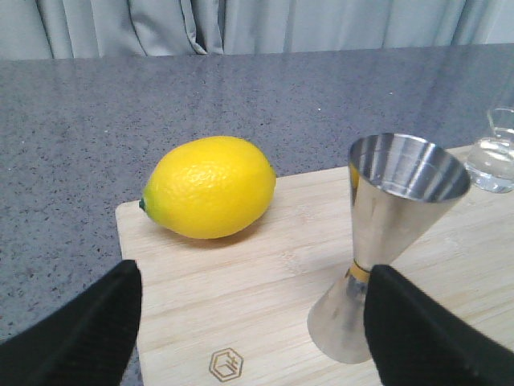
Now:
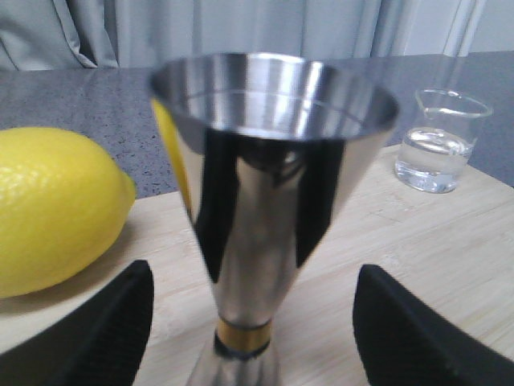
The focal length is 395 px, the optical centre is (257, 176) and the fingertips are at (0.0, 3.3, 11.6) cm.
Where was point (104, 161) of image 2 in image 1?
[264, 161]
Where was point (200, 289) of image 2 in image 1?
[316, 247]
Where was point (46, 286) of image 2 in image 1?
[230, 234]
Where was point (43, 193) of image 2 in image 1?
[239, 183]
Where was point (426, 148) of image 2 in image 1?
[492, 156]
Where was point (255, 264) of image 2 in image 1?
[380, 247]
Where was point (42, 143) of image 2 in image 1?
[234, 151]
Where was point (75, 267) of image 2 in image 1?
[245, 225]
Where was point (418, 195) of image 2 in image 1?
[480, 193]
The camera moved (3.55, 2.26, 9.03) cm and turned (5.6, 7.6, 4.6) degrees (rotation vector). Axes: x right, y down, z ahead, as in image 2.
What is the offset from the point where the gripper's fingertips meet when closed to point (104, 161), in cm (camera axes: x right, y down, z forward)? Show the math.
In image 1: (264, 161)
Lens distortion: small
Corrected for the turn = (264, 161) rotated by (-5.6, -7.6, -4.6) degrees = (212, 201)
Parallax in x = 212 − 104 = 108 px
Pixels from centre = 212 − 257 = -45 px
Depth = (focal length × move right − pixels from centre × move ahead) ÷ parallax = (395 × 3.55 − (-45) × 9.03) ÷ 108 = (1402.25 − (-406.35)) ÷ 108 = 1808.6 ÷ 108 = 16.7 cm
Right of the camera = (x − centre x) × depth ÷ focal length = (104 − 257) × 16.7 ÷ 395 = -6.5 cm
Down from the camera = (y − centre y) × depth ÷ focal length = (161 − 176) × 16.7 ÷ 395 = -0.6 cm
Offset = (right, down, depth) − fingertips = (-6.5, -0.6, 16.7) − (0.0, 3.3, 11.6) = (-6.5, -3.9, 5.1) cm
Is that point where the fingertips would close? no
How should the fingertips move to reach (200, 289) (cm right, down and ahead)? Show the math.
In image 1: (316, 247)
Lens distortion: small
Corrected for the turn = (316, 247) rotated by (-5.6, -7.6, -4.6) degrees = (271, 284)
Parallax in x = 271 − 200 = 71 px
Pixels from centre = 271 − 257 = 14 px
Depth = (focal length × move right − pixels from centre × move ahead) ÷ parallax = (395 × 3.55 − 14 × 9.03) ÷ 71 = (1402.25 − 126.42) ÷ 71 = 1275.83 ÷ 71 = 18.0 cm
Right of the camera = (x − centre x) × depth ÷ focal length = (200 − 257) × 18.0 ÷ 395 = -2.6 cm
Down from the camera = (y − centre y) × depth ÷ focal length = (289 − 176) × 18.0 ÷ 395 = 5.1 cm
Offset = (right, down, depth) − fingertips = (-2.6, 5.1, 18.0) − (0.0, 3.3, 11.6) = (-2.6, 1.8, 6.4) cm
Is that point where the fingertips would close? no
